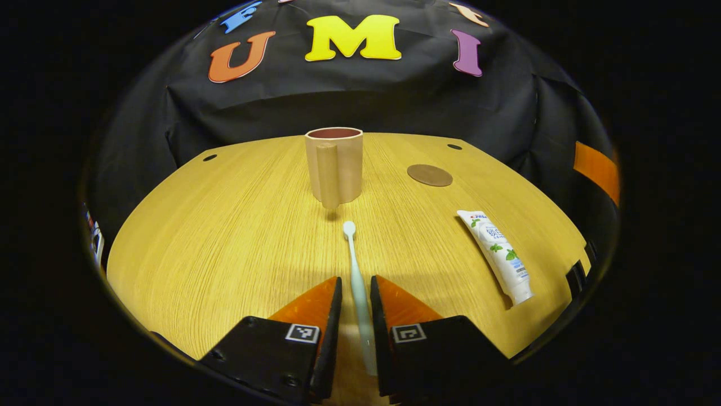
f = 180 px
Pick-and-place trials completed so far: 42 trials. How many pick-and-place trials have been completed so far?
42 trials
State how much farther from the camera point 360,83 is than the toothbrush at 355,270.
0.310 m
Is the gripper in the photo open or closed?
Nearly closed, slightly open
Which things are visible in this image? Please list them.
A mug, a toothbrush, a white tube, a round brown disc, a wooden table, colourful letters, dark fabric and gripper fingers are visible.
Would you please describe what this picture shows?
A wide-angle view from a gripper shows a wooden table holding a mug, a toothbrush, a tube and a round brown disc, with colourful letters on dark fabric behind it.
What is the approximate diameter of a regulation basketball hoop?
A regulation basketball hoop is approximately 46 centimetres (18 inches) in diameter.
